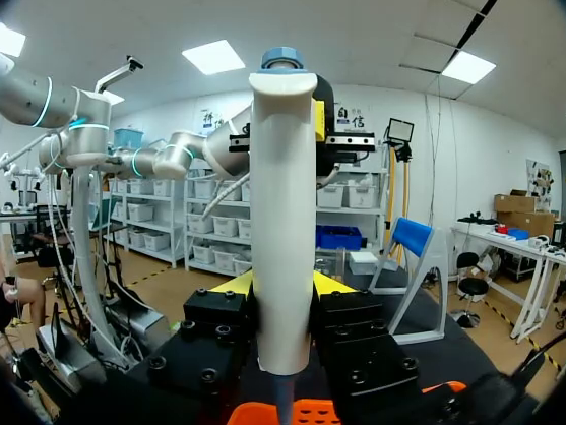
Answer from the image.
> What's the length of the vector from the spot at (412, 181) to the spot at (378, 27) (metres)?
1.90 m
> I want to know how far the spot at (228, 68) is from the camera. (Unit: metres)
2.18 m
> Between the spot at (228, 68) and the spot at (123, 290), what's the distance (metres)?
2.59 m
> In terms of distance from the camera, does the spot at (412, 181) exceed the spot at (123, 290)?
yes
